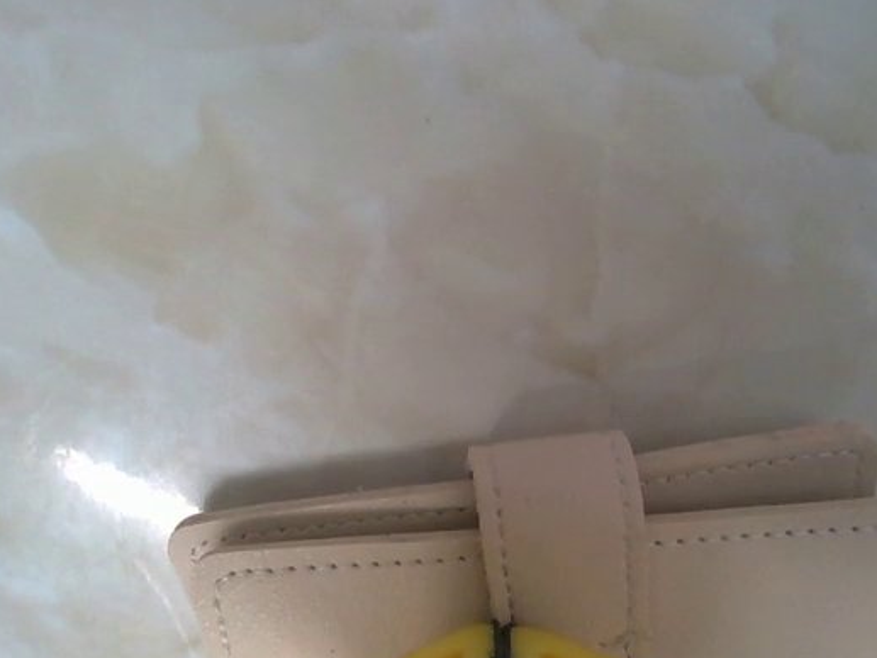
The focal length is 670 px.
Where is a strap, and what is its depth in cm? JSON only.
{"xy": [558, 497], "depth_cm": 9.2}
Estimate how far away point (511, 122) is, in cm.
8.9
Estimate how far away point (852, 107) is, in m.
0.090
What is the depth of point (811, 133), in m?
0.091
